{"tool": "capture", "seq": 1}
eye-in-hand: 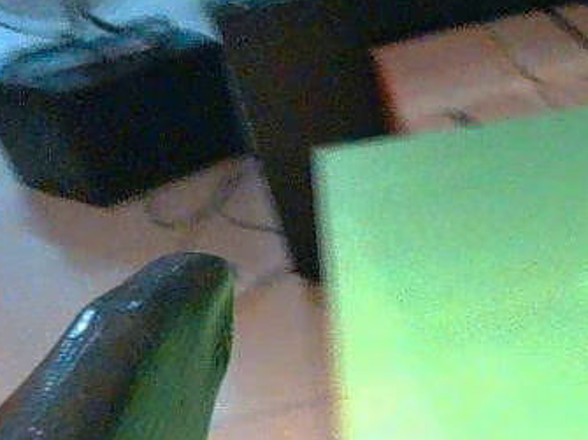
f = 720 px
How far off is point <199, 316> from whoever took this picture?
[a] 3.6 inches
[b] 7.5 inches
[a] 3.6 inches
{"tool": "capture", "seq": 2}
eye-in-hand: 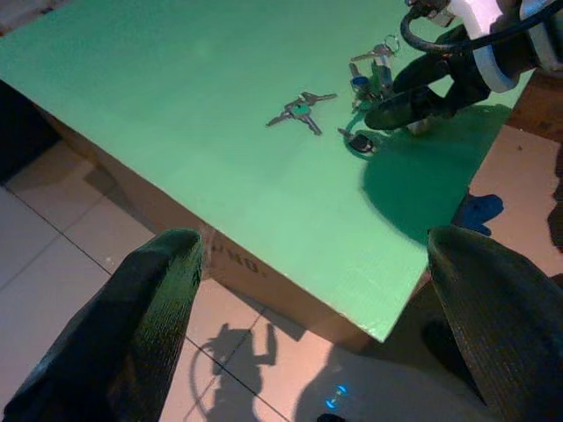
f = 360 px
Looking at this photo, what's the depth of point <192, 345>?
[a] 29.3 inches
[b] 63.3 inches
[a] 29.3 inches
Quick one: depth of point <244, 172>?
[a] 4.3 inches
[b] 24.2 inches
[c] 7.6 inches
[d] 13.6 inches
[d] 13.6 inches
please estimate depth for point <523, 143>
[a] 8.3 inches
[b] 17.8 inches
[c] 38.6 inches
[c] 38.6 inches
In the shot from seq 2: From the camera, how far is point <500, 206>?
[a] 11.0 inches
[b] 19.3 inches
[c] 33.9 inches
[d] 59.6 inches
[c] 33.9 inches
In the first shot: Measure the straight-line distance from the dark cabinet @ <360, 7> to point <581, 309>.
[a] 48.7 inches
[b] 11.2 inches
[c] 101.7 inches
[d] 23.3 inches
[d] 23.3 inches
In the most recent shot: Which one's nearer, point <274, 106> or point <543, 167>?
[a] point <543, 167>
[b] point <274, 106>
[b] point <274, 106>
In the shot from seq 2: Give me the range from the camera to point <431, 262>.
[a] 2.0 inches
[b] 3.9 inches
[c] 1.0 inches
[b] 3.9 inches
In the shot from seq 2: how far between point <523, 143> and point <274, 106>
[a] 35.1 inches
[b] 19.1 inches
[a] 35.1 inches
